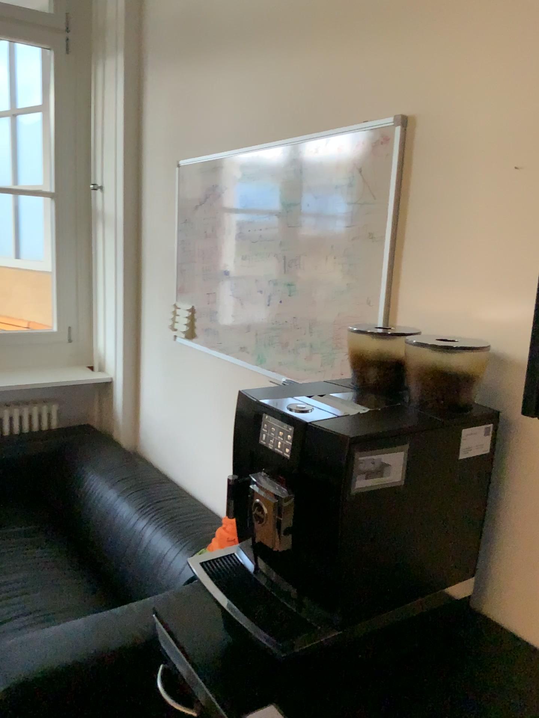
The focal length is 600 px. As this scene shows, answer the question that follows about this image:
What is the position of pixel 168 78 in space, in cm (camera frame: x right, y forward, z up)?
(-40, 237, 108)

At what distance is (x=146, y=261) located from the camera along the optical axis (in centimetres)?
267

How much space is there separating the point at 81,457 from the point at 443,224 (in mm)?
2062

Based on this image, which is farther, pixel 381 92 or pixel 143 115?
pixel 143 115

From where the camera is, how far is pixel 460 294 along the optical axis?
4.05 ft

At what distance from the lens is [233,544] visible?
1495mm

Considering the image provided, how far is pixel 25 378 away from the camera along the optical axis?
307 centimetres

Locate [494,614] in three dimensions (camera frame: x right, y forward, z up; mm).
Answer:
(454, 1200, -530)

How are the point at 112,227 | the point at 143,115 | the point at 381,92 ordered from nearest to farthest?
the point at 381,92 < the point at 143,115 < the point at 112,227

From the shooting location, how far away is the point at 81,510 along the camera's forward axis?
8.13 feet

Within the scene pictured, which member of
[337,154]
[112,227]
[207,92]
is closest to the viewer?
[337,154]

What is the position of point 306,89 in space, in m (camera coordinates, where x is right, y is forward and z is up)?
(0.10, 1.63, 0.71)

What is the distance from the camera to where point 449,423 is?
105 centimetres

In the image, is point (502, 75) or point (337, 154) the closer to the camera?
point (502, 75)

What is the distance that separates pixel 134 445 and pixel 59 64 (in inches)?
77.2

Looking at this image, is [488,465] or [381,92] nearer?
[488,465]

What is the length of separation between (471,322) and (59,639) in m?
1.20

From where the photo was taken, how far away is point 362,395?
122 centimetres

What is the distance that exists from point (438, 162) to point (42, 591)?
1.82 metres

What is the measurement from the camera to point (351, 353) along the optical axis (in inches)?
47.8

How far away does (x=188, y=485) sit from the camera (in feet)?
7.75

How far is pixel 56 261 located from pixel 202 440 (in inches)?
60.7

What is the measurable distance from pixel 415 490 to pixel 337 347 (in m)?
0.60
